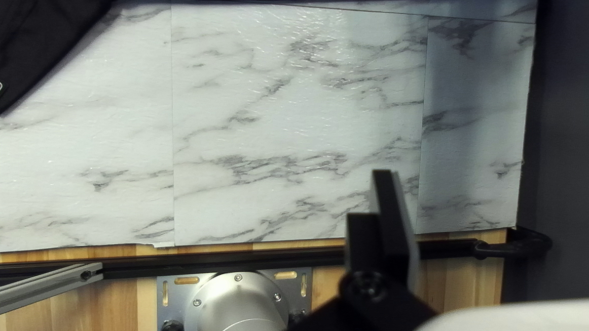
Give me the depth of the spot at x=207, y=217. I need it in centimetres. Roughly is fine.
62 cm or so.
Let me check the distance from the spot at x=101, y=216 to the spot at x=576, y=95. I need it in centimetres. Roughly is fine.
Roughly 59 cm.
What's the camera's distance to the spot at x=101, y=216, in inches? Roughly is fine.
It's about 23 in away.
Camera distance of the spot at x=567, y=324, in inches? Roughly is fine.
3 in, roughly.
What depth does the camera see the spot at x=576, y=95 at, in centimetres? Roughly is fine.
Its depth is about 67 cm.
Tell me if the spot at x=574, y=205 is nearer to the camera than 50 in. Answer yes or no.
yes
